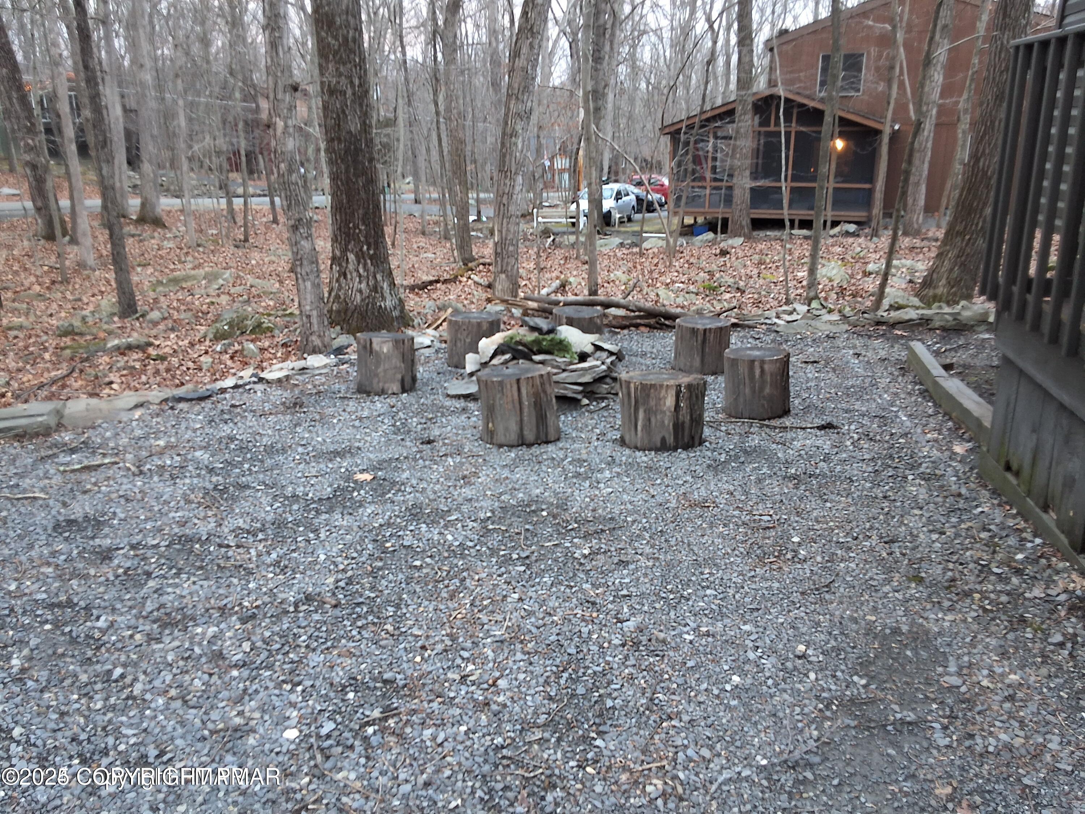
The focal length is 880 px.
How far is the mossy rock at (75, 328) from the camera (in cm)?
841.2
